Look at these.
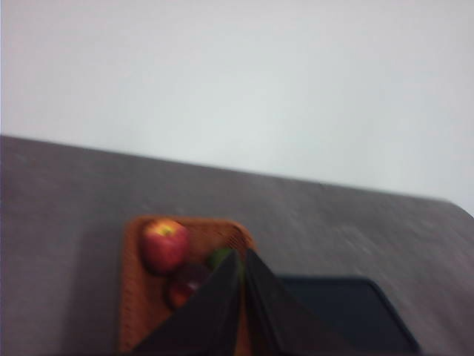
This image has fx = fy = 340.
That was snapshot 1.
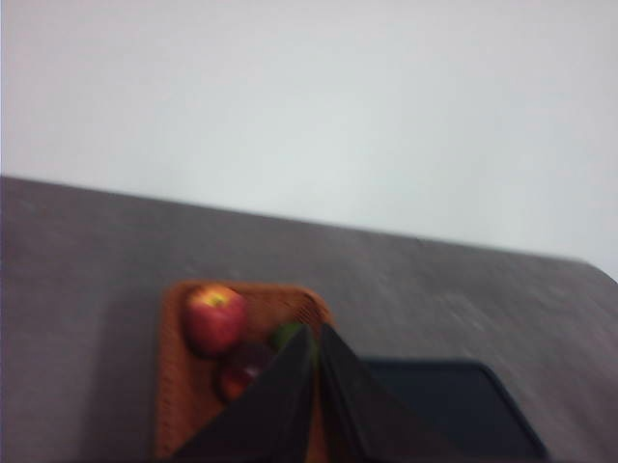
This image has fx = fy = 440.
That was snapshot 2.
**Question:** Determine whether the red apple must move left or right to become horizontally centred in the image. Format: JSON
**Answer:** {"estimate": "right"}

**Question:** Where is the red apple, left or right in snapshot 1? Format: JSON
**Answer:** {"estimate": "left"}

